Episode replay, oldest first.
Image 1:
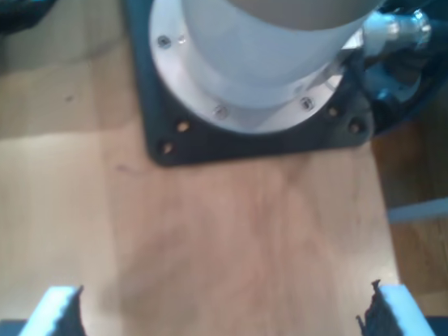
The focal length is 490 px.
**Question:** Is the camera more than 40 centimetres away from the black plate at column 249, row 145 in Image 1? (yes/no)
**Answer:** No

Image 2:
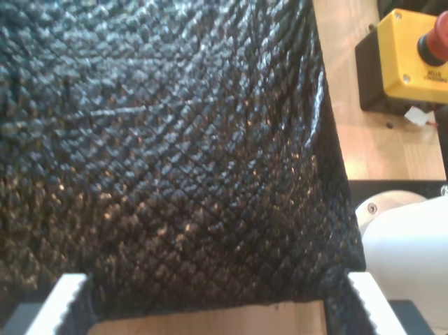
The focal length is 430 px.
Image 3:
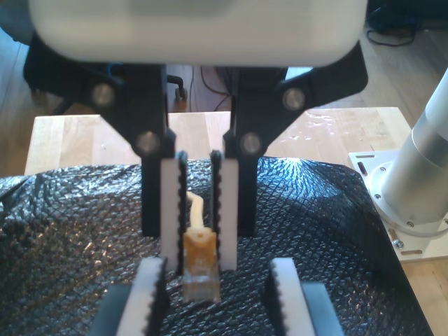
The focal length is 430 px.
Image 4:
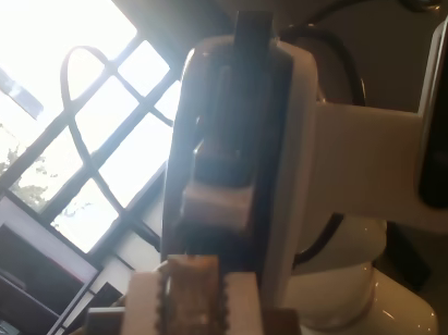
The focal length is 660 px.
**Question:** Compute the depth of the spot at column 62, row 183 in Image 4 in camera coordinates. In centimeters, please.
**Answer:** Around 317.2 centimetres

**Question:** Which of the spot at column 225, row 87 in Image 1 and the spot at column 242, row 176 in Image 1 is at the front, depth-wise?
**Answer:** The spot at column 225, row 87 in Image 1

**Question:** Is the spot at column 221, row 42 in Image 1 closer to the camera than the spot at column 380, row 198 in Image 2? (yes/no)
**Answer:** Yes

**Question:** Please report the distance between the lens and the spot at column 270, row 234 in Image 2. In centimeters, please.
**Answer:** Around 23.6 centimetres

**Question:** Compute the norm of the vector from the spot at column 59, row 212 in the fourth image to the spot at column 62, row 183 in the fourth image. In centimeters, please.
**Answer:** Around 14.0 centimetres

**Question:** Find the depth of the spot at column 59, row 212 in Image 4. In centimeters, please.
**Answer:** Around 316.0 centimetres

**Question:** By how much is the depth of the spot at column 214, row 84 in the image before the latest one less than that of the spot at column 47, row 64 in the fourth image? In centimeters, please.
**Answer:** 96.3 centimetres

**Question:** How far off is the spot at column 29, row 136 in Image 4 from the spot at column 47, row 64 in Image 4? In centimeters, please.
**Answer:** Around 33.6 centimetres

